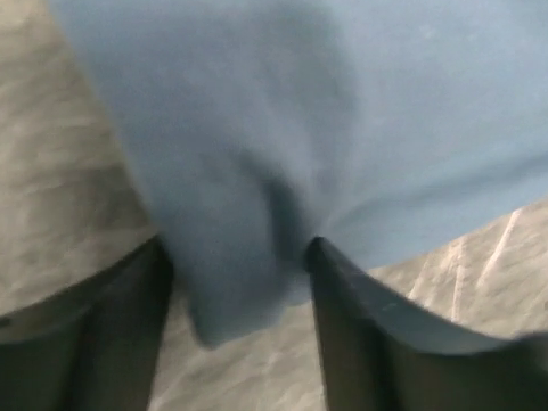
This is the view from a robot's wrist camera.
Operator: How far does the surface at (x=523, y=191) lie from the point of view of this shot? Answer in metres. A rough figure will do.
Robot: 0.22
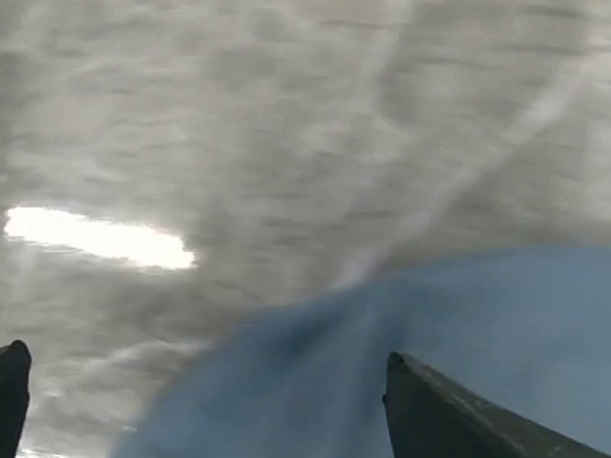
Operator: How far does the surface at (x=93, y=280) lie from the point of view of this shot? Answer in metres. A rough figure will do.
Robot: 0.22
